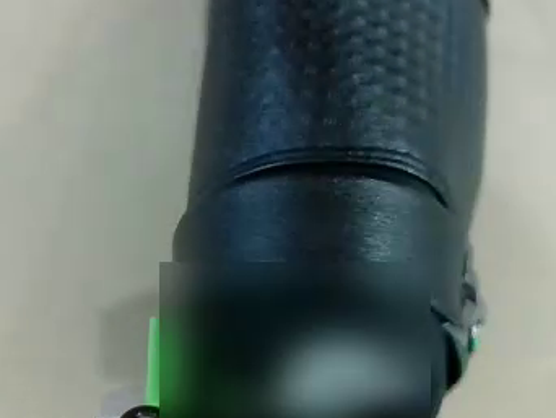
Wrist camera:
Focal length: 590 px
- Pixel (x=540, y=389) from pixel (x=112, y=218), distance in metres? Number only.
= 0.179
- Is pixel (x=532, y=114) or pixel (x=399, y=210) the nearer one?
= pixel (x=399, y=210)
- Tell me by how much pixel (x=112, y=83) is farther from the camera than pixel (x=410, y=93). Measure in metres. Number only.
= 0.061
